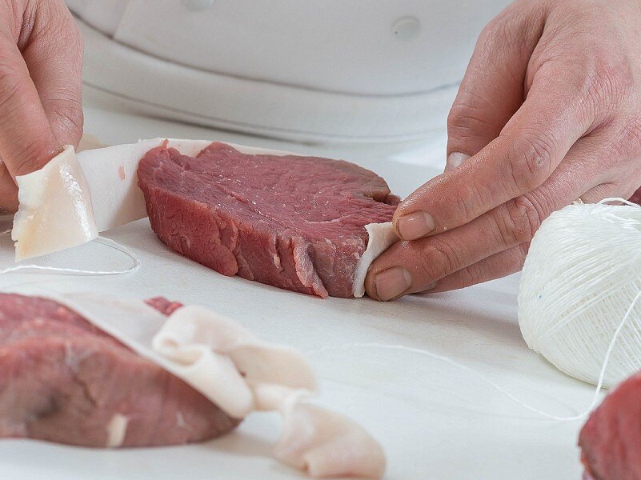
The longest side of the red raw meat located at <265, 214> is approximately 10 centimeters.
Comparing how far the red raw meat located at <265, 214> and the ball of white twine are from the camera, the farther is the red raw meat.
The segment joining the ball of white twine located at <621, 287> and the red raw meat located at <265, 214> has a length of 16 centimeters.
